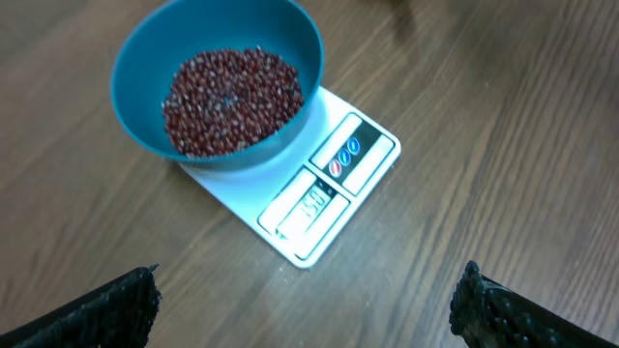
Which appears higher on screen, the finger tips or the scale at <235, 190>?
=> the scale at <235, 190>
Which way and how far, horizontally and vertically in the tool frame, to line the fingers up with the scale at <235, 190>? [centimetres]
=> 6.8 left; 6.7 down
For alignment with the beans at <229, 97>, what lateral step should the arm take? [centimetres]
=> 7.5 left
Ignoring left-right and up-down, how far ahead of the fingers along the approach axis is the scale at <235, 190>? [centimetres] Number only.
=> 18.0
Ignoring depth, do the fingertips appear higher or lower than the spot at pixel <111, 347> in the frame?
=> higher
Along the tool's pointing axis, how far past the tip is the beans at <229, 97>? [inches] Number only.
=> 8.7
